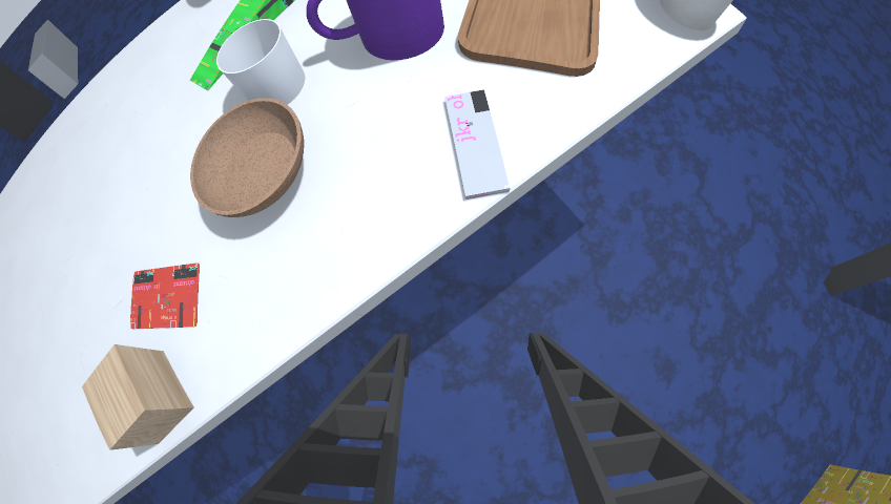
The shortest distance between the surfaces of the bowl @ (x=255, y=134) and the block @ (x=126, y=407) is 12.5 cm.
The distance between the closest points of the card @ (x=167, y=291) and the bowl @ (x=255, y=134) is 5.2 cm.
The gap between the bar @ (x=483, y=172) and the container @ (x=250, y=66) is 13.5 cm.
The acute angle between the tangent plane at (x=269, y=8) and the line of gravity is 0°.
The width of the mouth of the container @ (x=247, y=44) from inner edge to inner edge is 6.0 cm.
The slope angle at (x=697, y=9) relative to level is 81°.
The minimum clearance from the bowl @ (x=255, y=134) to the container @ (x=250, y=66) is 1.1 cm.
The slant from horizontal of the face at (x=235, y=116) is 75°.
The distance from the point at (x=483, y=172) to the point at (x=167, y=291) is 28.3 cm.
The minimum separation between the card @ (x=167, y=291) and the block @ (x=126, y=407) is 2.0 cm.
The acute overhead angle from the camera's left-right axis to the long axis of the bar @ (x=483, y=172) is 81°.
